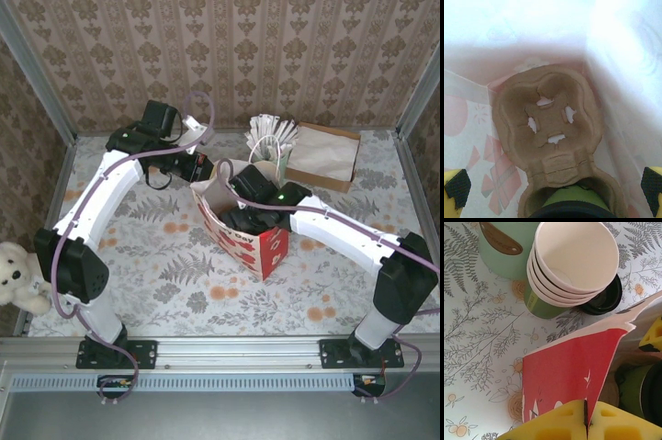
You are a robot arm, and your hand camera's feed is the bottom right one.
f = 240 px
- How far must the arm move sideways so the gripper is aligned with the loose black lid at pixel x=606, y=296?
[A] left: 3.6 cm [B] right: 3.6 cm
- [B] right: 3.6 cm
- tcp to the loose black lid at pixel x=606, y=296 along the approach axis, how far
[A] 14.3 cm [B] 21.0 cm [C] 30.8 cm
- [C] 30.8 cm
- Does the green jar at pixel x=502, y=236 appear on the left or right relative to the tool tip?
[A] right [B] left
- [B] left
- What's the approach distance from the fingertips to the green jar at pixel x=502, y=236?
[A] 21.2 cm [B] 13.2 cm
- [A] 21.2 cm
